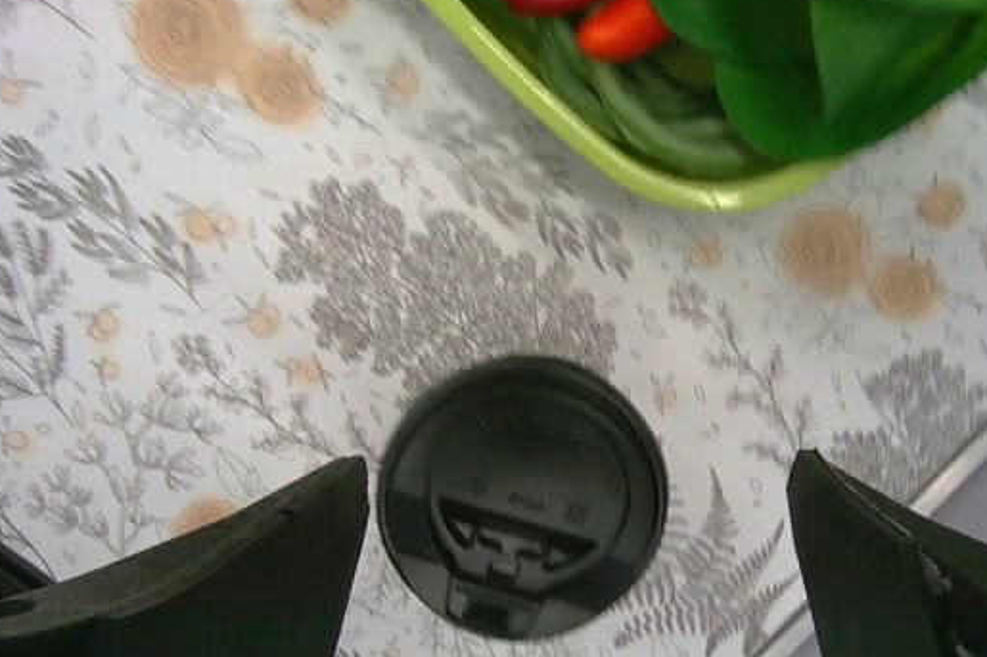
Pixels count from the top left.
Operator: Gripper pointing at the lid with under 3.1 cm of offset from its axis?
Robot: no
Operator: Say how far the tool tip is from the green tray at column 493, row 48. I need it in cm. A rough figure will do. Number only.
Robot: 15
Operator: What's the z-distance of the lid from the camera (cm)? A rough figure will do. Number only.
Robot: 22
